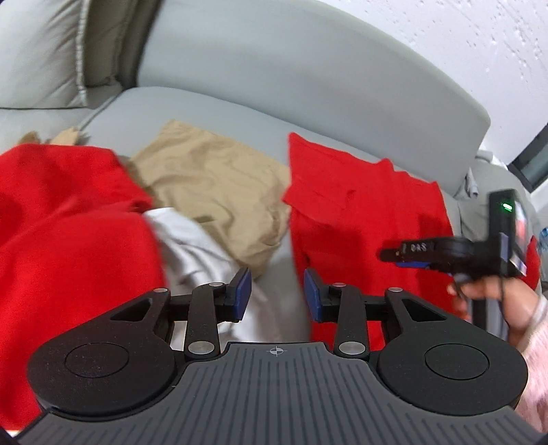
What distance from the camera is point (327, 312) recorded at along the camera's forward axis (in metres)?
0.100

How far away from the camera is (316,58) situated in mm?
440

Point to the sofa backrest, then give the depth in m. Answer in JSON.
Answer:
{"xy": [308, 75], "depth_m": 0.460}

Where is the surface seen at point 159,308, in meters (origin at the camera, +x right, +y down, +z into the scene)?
(-0.042, 0.033, 0.077)

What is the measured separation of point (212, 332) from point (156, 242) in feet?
0.358

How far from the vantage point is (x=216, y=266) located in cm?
18.4

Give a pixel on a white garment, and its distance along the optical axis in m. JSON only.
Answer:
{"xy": [192, 240], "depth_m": 0.185}

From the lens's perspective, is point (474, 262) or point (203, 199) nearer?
point (474, 262)

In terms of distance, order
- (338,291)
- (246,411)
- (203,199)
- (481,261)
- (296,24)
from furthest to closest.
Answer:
1. (296,24)
2. (203,199)
3. (481,261)
4. (338,291)
5. (246,411)

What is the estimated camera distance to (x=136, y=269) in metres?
0.130

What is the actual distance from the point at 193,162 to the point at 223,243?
0.151 metres

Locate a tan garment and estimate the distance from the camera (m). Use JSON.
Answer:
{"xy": [212, 185], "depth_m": 0.306}

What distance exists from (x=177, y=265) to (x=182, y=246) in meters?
0.016

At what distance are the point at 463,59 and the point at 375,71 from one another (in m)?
0.332

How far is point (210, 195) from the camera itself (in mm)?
289

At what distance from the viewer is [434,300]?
0.323m

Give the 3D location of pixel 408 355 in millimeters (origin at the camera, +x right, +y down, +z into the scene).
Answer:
(34, 38, 54)

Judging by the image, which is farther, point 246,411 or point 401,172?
point 401,172

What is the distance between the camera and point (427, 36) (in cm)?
45.4

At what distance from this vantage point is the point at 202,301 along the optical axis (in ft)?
0.284
